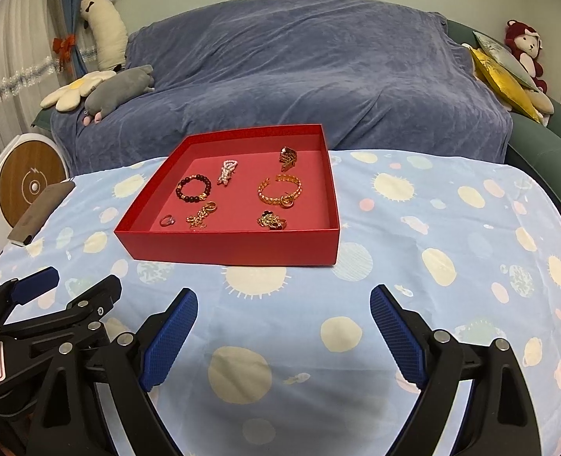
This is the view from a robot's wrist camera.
The nearer to the camera, of the point at [476, 123] and the point at [89, 261], is the point at [89, 261].
From the camera's viewpoint, the farther of the point at [465, 299] and the point at [89, 195] is the point at [89, 195].
Between the point at [362, 113] and the point at [284, 331], the one more in the foreground is the point at [284, 331].
